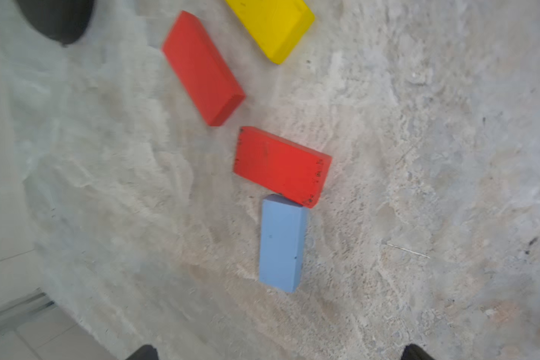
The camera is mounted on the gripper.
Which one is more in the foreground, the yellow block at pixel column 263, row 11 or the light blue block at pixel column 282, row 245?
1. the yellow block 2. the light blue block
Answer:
1
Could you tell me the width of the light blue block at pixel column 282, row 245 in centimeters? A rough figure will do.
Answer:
3 cm
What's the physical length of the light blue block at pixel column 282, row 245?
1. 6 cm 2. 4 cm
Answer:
1
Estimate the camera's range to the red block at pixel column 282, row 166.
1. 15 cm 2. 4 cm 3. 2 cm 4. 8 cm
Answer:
1
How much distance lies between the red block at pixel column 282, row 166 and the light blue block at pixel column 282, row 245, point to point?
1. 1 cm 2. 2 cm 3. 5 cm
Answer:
3
